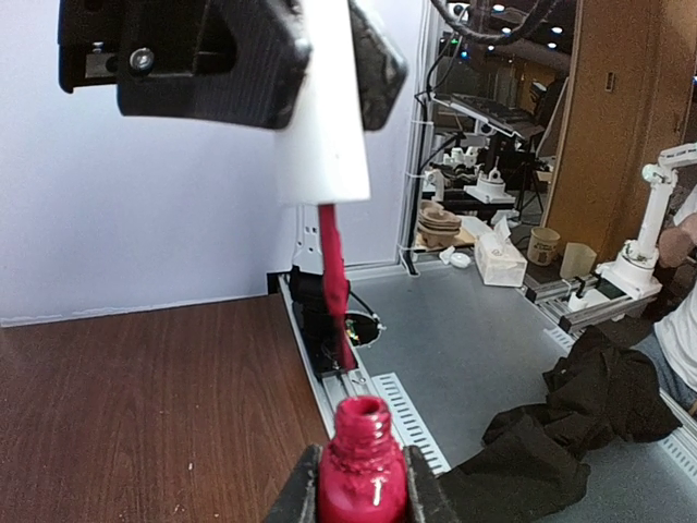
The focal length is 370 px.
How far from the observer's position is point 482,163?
1.291m

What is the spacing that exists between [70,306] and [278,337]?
498mm

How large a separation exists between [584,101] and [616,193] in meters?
0.759

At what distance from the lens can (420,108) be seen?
681 mm

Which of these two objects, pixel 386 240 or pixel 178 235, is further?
pixel 386 240

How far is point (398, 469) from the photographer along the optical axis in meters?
0.073

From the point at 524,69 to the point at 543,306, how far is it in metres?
4.151

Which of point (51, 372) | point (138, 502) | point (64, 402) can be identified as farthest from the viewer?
point (51, 372)

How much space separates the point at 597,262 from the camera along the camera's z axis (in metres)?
2.384

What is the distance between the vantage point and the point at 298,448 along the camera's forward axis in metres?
0.429

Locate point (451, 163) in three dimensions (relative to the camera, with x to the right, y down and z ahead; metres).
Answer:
(0.328, -0.381, 1.223)

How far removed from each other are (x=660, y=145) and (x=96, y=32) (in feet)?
9.135

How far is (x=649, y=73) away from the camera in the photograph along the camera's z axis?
166.7cm

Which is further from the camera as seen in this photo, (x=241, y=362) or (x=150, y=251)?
(x=150, y=251)

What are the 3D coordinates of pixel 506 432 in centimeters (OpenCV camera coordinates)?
(17.1, 18.3, 37.1)

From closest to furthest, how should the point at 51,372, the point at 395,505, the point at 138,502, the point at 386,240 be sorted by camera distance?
the point at 395,505 < the point at 138,502 < the point at 51,372 < the point at 386,240

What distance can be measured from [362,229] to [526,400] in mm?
490

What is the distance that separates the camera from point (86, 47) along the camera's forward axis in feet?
0.260

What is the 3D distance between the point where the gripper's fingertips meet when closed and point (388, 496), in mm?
28

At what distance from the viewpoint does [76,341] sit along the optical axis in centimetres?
54.8

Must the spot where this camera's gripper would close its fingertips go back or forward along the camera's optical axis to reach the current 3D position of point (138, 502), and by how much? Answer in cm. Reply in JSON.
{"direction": "forward", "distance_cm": 23.0}

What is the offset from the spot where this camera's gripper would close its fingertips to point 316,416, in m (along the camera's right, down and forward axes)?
(-0.058, 0.145, 0.384)

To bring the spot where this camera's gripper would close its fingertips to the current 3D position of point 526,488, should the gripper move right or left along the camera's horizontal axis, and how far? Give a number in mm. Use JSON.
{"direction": "right", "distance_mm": 183}

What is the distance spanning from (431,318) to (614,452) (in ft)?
1.340

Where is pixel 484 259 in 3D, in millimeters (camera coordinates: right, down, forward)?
(288, -29, 804)

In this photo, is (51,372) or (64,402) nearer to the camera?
(64,402)

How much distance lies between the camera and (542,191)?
3.762 metres
